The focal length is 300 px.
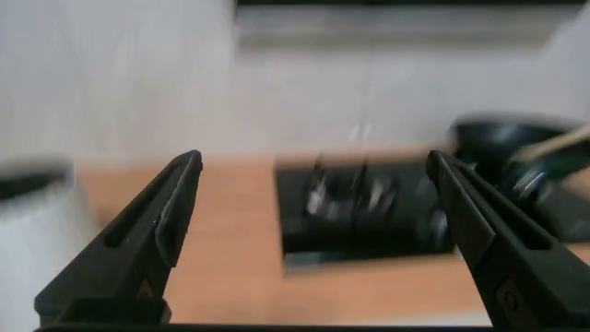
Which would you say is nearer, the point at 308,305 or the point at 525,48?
the point at 308,305

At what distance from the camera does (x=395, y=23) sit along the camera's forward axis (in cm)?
76.9

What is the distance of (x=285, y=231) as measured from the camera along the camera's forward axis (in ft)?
1.901

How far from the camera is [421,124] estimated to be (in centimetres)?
96.3

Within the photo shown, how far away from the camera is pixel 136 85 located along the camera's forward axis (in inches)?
31.73

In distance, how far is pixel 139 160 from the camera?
0.831m

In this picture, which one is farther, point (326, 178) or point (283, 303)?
point (326, 178)

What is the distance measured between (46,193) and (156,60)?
0.523 m

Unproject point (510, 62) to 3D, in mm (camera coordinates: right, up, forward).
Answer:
(653, 309, 896)

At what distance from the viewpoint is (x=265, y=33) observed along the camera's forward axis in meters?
0.778

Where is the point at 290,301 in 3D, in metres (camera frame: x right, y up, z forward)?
(-0.004, -0.204, 0.446)

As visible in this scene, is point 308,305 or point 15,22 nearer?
point 308,305

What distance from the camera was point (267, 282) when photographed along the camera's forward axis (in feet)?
1.554

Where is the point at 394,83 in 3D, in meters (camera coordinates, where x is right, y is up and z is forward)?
(0.296, 0.239, 0.883)

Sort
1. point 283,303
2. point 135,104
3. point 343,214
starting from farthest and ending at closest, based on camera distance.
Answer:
point 135,104, point 343,214, point 283,303

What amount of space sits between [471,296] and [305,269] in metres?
0.259

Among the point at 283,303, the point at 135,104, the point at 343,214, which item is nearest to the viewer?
the point at 283,303

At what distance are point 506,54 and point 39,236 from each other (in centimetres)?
115.1

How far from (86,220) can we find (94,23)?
0.565 m

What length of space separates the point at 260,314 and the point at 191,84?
0.630 metres

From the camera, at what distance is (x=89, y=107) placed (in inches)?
32.41

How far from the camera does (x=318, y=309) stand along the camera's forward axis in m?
0.437

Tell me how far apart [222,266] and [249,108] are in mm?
497
